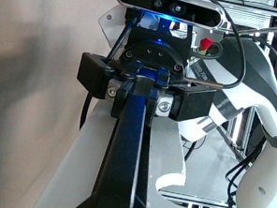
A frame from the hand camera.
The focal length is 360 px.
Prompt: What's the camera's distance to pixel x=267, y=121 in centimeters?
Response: 65.0cm.

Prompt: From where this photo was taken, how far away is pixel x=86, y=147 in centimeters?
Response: 19.3cm.

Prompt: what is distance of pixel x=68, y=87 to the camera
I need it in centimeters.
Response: 74.8cm.

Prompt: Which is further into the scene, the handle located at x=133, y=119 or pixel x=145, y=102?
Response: Pixel x=145, y=102.

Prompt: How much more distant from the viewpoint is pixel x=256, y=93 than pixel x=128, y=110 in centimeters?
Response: 40.7cm.

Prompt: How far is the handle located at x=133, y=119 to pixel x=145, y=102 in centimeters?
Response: 4.6cm.

